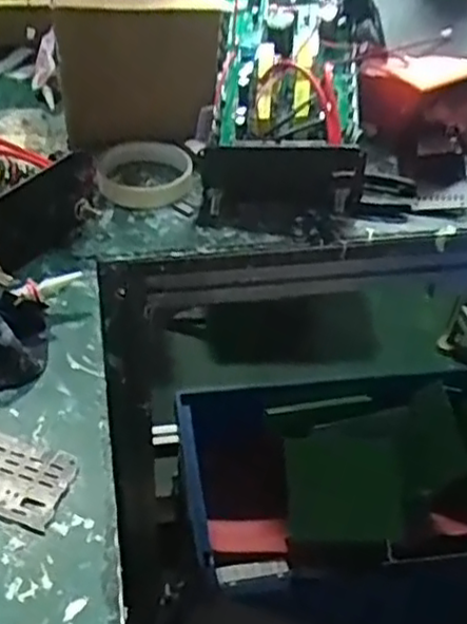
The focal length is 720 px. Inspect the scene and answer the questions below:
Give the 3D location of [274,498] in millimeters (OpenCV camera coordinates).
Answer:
(63, 280, 1059)

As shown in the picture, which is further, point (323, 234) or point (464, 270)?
point (464, 270)

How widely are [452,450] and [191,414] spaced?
0.39 meters

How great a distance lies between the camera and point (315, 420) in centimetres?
109.1

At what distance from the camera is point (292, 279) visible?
647 millimetres

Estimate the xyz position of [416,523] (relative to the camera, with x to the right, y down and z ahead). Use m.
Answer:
(0.274, 0.315, 1.067)

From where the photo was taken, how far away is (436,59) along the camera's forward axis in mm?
690

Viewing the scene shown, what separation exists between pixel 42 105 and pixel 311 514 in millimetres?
657

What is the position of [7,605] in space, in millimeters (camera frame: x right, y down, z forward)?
(-120, 155, 355)

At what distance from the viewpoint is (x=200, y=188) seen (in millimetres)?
650

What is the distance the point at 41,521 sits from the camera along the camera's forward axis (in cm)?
39.6

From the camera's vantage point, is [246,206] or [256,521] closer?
[246,206]

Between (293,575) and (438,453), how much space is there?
0.915ft

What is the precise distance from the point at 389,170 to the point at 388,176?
0.67 inches

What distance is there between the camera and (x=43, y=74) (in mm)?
789

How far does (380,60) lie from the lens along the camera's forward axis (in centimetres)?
70.0

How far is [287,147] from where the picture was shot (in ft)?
1.97

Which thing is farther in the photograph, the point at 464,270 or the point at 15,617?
the point at 464,270

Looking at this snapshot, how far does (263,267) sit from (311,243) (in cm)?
4.4

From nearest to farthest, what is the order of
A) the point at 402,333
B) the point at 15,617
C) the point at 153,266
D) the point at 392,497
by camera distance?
the point at 15,617
the point at 153,266
the point at 392,497
the point at 402,333

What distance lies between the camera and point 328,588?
0.97 meters

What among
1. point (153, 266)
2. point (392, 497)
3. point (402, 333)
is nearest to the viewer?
point (153, 266)

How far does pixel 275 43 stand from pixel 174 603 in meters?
0.83
